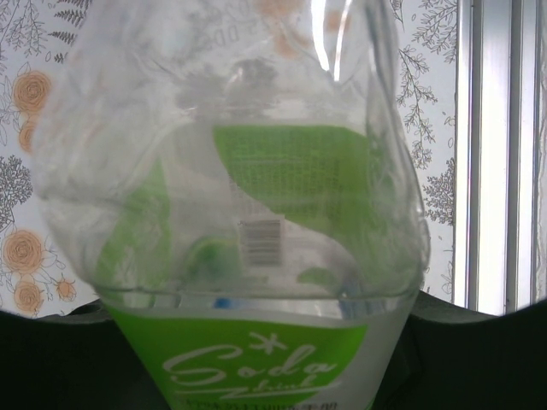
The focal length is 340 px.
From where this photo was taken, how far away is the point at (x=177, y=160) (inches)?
roughly 11.8 in
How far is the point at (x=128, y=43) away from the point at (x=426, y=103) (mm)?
roughly 261 mm
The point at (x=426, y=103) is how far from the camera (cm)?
roughly 27.1 cm
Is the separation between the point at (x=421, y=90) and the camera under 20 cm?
no
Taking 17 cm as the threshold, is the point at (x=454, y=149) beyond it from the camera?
yes
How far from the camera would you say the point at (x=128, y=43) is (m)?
roughly 0.295 m
